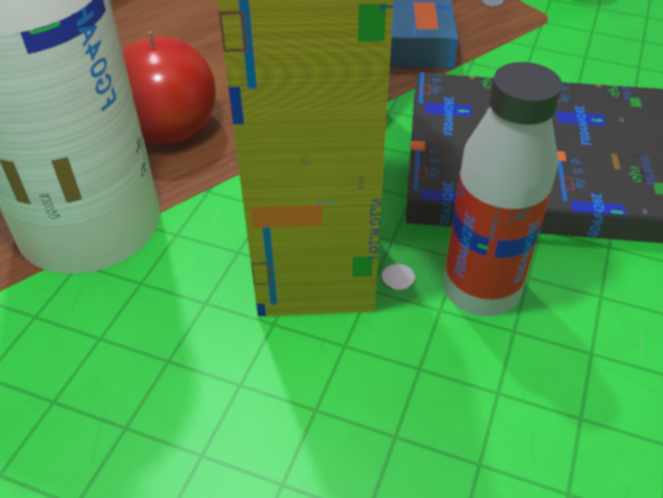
Can you see whether the spot at pixel x=497, y=265 or the book at x=605, y=162 is farther from the camera?

The book at x=605, y=162

What is the Euclidean distance between the coin at x=398, y=277 and the book at x=605, y=162, in cm? A rough figure will do.

16 centimeters

Out of the spot at pixel x=382, y=134 and the coin at x=398, y=277, which is closer in?

The spot at pixel x=382, y=134

Given the bottle at x=503, y=191 and the spot at pixel x=585, y=319, return the one closer to the camera.

The bottle at x=503, y=191

Determine the additional camera distance of the spot at pixel x=391, y=67 over the spot at pixel x=157, y=117. I need it in cm. A rough figure will do.

11 centimeters

What depth does the camera see the spot at pixel x=147, y=117 at, in cm? A rough figure will do.

47 centimeters

What's the distance from my viewpoint to the spot at pixel x=594, y=228, in cm? A rough figure will do.

44 centimeters

Judging from the image, how far is the spot at pixel x=147, y=117 from the bottle at x=503, y=191, in cm? A rough figure will do.

25 centimeters

